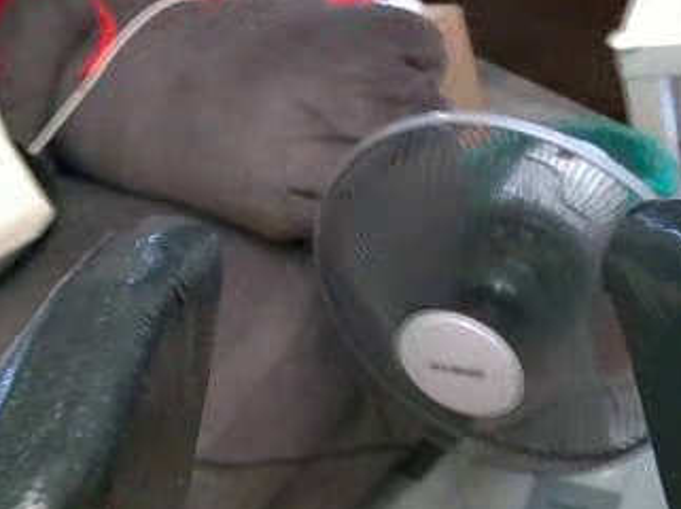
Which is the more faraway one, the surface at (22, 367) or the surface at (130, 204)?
the surface at (130, 204)
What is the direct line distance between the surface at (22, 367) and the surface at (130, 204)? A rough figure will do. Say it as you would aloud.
nine hundred thirty-five millimetres
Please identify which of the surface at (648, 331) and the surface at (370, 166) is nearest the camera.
the surface at (648, 331)
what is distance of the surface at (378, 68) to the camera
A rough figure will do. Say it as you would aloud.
eight hundred thirty millimetres
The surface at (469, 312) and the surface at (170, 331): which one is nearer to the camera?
the surface at (170, 331)
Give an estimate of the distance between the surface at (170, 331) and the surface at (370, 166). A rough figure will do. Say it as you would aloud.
six hundred thirty-three millimetres
